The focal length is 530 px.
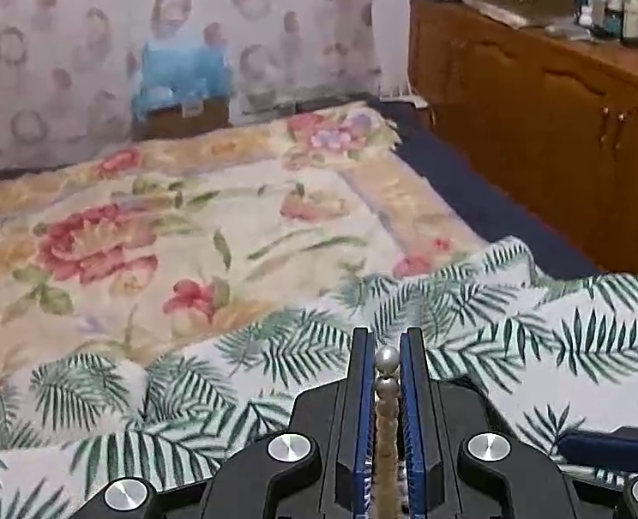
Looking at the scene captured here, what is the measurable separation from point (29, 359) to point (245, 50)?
1.54 metres

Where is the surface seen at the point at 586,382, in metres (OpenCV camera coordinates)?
(0.190, 0.093, 0.341)

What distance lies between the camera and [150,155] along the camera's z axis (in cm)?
129.1

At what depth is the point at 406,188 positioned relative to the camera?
1152 mm

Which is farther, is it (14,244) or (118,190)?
(118,190)

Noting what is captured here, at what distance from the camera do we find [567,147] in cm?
145.9

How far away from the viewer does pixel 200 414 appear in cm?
33.9

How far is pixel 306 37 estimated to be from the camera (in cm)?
196.0

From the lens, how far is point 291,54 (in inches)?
78.14

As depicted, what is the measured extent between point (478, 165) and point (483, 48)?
0.46 metres

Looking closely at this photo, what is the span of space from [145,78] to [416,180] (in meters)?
1.22

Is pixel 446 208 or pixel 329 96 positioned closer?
pixel 446 208

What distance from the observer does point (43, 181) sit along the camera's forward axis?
1210 mm

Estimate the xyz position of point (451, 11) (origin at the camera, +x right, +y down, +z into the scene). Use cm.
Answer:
(49.2, -94.8, 181.5)

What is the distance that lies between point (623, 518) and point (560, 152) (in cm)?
163.2

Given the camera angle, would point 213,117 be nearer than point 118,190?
No

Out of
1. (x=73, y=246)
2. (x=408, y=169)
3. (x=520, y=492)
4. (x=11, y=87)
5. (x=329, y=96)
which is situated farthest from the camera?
(x=329, y=96)

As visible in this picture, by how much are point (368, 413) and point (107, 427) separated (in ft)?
1.86

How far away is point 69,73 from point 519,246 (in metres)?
1.69

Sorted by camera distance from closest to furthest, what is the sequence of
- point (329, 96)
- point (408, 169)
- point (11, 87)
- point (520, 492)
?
point (520, 492)
point (408, 169)
point (11, 87)
point (329, 96)

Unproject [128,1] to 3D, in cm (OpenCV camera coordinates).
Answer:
(-72.8, -91.6, 167.8)

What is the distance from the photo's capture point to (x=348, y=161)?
126.3cm

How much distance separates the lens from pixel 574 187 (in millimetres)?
1470
